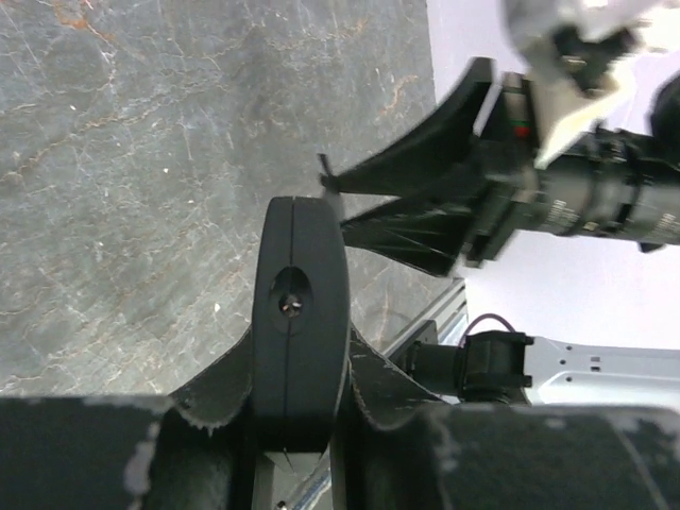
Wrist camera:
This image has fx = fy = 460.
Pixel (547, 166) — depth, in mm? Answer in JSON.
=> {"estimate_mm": 236}
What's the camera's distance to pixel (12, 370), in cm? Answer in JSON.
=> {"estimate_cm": 19.3}
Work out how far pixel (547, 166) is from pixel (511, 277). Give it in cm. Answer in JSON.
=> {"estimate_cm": 62.6}
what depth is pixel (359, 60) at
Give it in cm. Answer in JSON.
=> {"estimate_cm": 51.5}
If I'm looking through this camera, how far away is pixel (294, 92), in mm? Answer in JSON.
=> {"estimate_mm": 398}
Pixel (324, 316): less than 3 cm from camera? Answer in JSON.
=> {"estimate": false}
